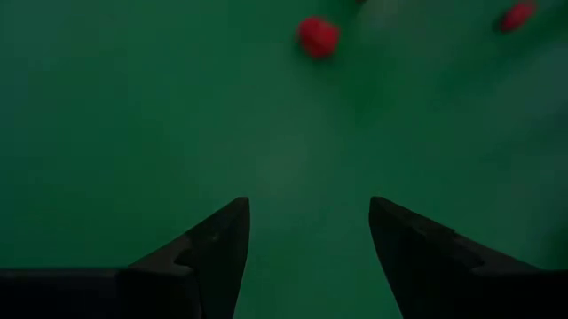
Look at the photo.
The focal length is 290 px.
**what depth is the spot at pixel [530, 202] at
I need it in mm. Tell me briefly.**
295 millimetres or so.

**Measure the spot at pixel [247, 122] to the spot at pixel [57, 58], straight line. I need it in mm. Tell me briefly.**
approx 143 millimetres

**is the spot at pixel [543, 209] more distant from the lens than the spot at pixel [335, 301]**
yes

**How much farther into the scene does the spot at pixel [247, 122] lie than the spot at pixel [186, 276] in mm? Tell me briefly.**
Estimated 178 millimetres.

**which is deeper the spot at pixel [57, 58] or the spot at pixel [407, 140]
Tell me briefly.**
The spot at pixel [407, 140], it's more distant.

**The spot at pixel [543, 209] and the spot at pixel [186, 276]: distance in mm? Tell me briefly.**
About 379 millimetres.

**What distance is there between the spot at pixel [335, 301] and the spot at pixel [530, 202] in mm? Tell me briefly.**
Estimated: 240 millimetres.

